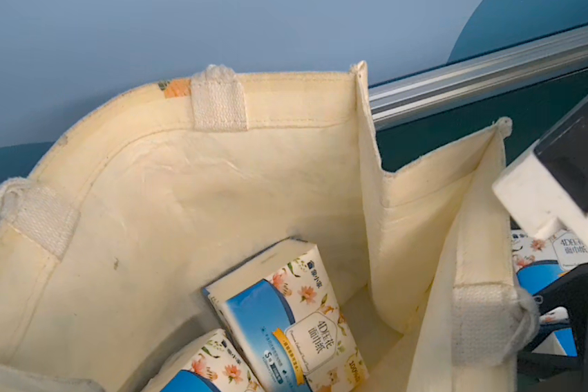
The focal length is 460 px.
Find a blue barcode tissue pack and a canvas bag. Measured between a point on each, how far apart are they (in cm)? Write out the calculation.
Blue barcode tissue pack: pixel (276, 303), depth ~ 35.8 cm
Canvas bag: pixel (220, 161), depth ~ 30.0 cm
Gap across the image ~ 9.6 cm
Depth gap = 35.8 - 30.0 = 5.8 cm
Distance = sqrt(gap across the image**2 + depth gap**2) = sqrt(9.6**2 + 5.8**2) = 11.2 cm
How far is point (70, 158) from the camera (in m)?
0.255
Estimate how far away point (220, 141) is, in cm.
28.6
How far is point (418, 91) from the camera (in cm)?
58.0
